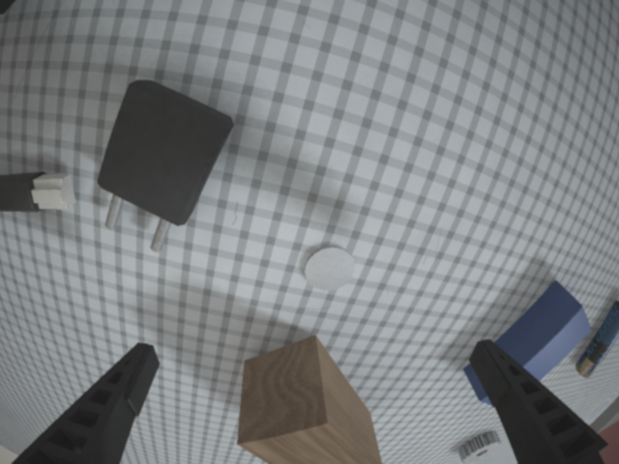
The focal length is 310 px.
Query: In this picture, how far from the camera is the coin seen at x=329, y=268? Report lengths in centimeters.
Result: It's about 11.7 cm away.
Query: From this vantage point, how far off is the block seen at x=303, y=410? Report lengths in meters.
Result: It's 0.102 m away.
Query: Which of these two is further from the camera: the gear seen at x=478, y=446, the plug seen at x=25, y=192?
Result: It would be the gear.
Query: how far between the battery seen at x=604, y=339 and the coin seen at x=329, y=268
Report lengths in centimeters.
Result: Roughly 25.2 cm in a straight line.
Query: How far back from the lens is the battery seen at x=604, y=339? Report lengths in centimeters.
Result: The camera is 16.4 cm from the battery seen at x=604, y=339.
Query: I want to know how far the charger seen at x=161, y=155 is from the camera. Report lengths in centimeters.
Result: 8.0 cm from the camera.
